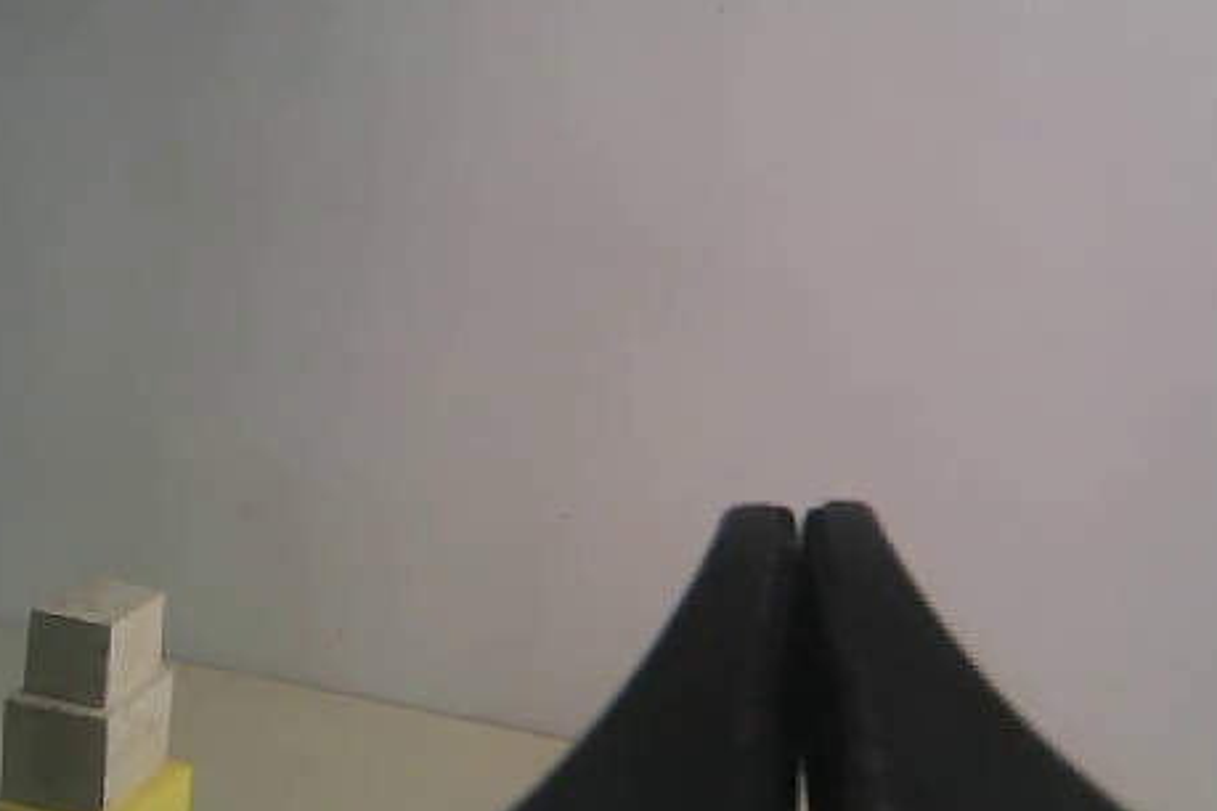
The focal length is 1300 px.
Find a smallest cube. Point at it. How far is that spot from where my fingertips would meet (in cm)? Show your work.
Where the fingertips would meet: pixel (800, 604), depth ≈ 12.0 cm
Smallest cube: pixel (94, 645), depth ≈ 58.2 cm
Ahead = object depth - fingertip depth = 58.2 - 12.0 = 46.2 cm
Right of the fingertips ≈ -30.6 cm
Down from the fingertips ≈ 14.7 cm
Distance = √(ahead² + right² + down²) = √(46.2² + (-30.6)² + 14.7²) = 57.3 cm
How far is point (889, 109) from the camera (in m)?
0.867
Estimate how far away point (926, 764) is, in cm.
7.5
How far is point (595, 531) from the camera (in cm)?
93.3
